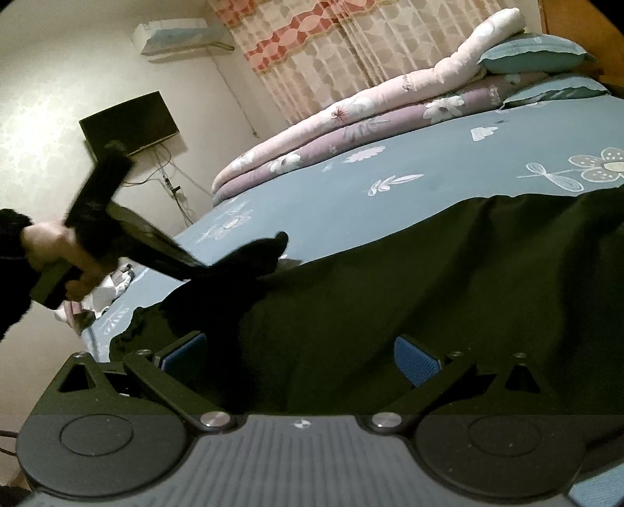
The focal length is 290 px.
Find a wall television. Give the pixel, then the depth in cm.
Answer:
(129, 121), 163.4 cm

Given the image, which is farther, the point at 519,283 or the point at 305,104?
the point at 305,104

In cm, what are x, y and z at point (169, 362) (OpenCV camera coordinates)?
(-4.8, 3.4, 9.4)

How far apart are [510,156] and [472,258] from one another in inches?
11.71

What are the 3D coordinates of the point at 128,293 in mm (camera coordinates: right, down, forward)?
(-606, 86, 882)

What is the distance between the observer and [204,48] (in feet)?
7.30

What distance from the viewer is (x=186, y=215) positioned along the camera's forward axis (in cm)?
208.4

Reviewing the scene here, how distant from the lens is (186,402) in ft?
0.21

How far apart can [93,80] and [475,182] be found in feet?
8.27

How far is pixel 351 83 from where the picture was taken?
213.2cm

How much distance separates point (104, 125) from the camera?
4.887ft

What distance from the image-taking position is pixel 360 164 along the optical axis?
743mm

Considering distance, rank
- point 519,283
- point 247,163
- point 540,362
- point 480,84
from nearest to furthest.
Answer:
point 540,362, point 519,283, point 480,84, point 247,163

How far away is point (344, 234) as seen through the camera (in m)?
0.41

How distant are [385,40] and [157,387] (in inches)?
101.49

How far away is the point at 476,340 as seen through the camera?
15.6cm

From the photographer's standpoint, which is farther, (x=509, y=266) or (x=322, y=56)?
(x=322, y=56)

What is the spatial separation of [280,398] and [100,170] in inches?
9.25
